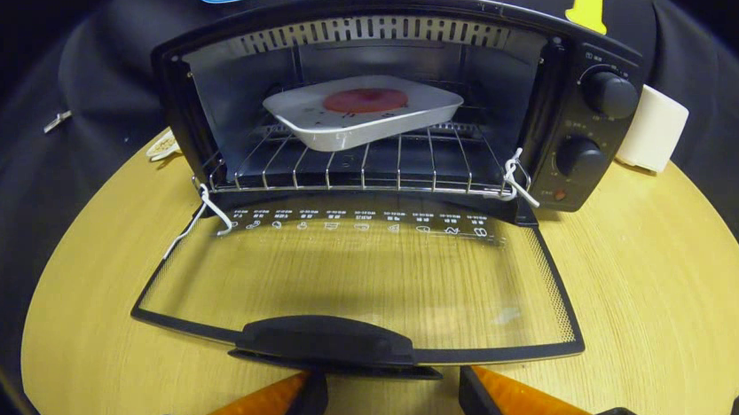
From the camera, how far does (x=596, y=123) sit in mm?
150

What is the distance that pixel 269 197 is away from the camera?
0.258 metres

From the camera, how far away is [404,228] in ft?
0.761

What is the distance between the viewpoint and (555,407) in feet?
0.223

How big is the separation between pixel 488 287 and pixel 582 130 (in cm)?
14.8

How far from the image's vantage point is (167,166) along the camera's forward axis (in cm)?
38.0

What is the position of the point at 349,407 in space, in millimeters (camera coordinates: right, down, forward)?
(-14, 124, 123)

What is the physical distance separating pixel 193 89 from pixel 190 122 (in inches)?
1.22

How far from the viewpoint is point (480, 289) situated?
181 millimetres

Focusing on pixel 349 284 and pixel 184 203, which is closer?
pixel 349 284

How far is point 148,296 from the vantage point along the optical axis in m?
0.184

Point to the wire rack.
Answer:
(351, 164)

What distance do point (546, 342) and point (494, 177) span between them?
145 mm

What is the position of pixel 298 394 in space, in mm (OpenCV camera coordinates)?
(-35, 94, 102)

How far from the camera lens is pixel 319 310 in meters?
0.175

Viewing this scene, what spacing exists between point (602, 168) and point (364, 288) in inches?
8.27

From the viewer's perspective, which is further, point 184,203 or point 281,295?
point 184,203

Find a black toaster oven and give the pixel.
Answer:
(387, 102)

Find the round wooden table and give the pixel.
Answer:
(662, 279)

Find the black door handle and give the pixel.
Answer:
(325, 341)

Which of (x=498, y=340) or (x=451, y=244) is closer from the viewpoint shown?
(x=498, y=340)
